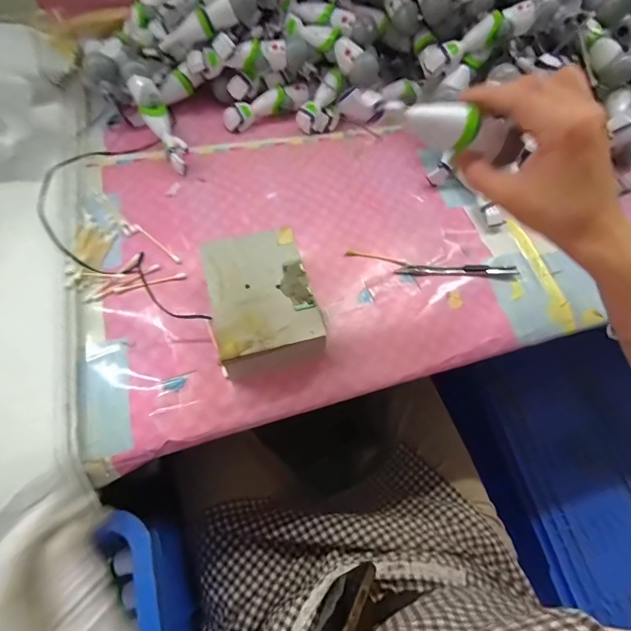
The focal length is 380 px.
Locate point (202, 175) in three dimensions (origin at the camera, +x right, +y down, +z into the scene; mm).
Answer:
(-140, -173, 474)

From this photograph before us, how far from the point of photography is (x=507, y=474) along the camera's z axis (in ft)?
2.39

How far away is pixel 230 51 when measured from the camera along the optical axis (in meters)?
0.47

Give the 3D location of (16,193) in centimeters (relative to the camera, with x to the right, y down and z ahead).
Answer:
(-32.5, -13.2, 41.5)

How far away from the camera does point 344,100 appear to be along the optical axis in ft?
1.70

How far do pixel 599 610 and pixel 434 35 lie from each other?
3.021 feet

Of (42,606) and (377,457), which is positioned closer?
(42,606)

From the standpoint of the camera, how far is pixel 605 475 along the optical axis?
0.74 metres

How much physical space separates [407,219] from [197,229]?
0.823 ft

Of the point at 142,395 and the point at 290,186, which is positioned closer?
the point at 142,395

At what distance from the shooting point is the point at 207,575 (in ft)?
1.53

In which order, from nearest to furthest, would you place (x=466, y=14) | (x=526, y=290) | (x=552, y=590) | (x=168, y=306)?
(x=168, y=306) < (x=526, y=290) < (x=466, y=14) < (x=552, y=590)

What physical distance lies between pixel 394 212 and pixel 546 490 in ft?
2.05

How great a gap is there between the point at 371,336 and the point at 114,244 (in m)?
0.29

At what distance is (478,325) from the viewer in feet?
1.34

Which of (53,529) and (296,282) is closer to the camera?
(53,529)

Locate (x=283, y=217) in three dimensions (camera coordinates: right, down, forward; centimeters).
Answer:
(-3.8, -11.6, 44.9)

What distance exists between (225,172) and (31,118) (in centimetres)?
21.2

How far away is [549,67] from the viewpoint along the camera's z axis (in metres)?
0.44

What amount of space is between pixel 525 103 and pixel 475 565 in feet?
1.51

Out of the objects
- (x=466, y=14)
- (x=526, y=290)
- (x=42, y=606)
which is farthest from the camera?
(x=466, y=14)

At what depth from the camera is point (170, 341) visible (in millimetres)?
373

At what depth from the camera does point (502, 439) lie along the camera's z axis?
2.485ft
